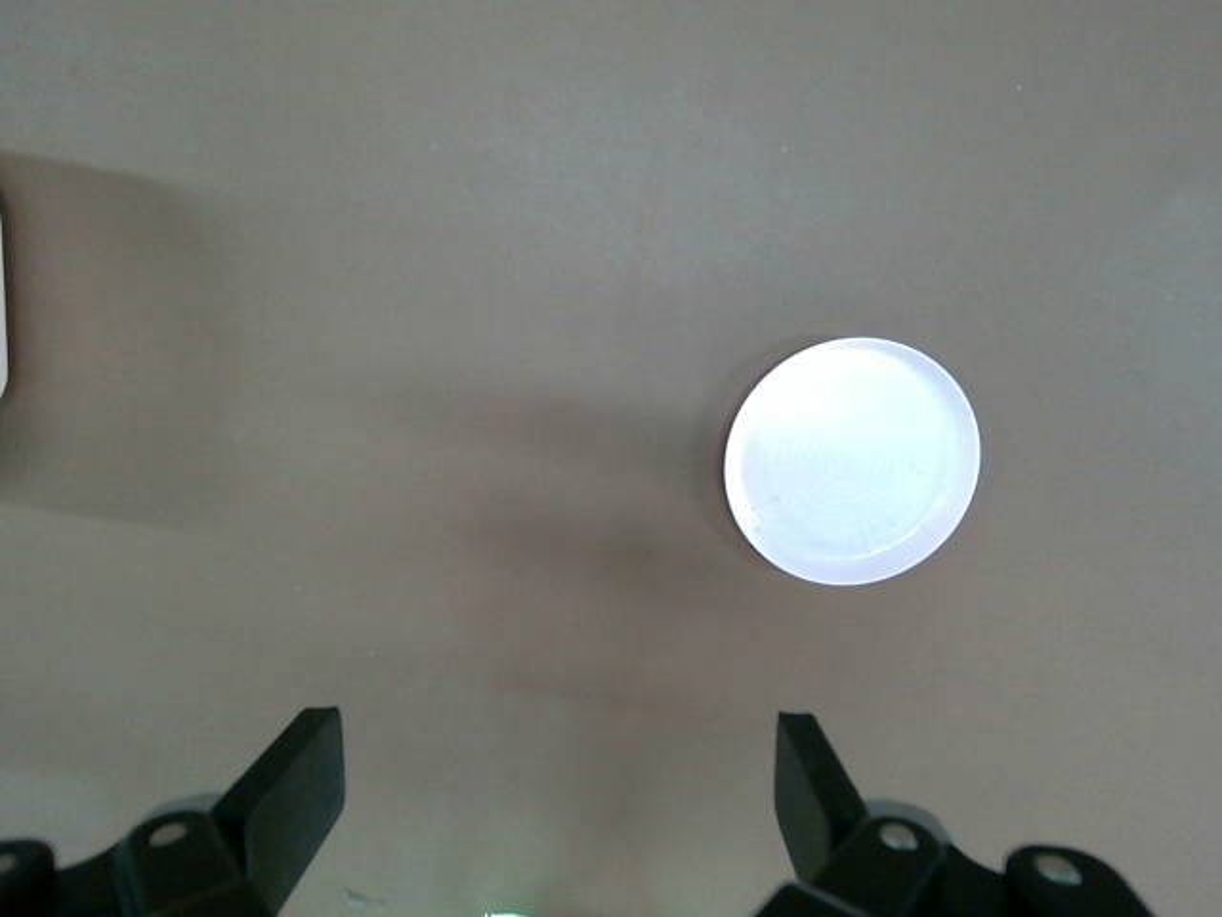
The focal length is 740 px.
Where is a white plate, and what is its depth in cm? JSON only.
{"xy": [854, 440], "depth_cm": 54.5}
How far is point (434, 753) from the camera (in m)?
0.615
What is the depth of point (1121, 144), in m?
0.496
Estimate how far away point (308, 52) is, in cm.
49.1
